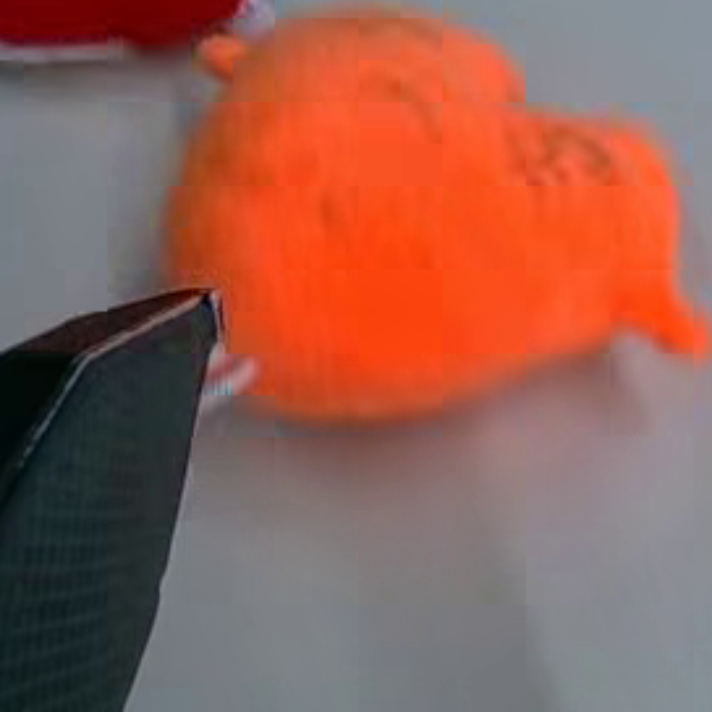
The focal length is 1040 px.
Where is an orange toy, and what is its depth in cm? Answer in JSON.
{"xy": [409, 244], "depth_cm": 15.8}
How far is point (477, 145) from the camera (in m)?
0.171
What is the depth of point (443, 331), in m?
0.158
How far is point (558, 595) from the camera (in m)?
0.174
